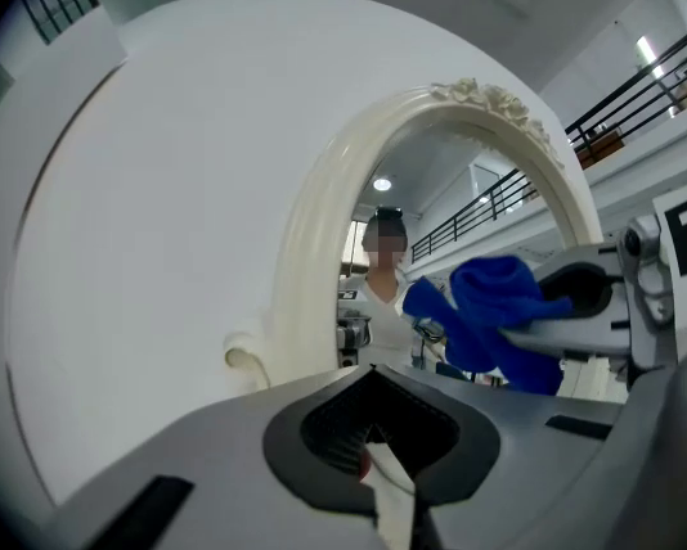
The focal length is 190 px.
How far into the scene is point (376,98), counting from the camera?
18.2 centimetres

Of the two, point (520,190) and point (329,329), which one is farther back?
point (520,190)

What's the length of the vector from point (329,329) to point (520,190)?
407.2 centimetres

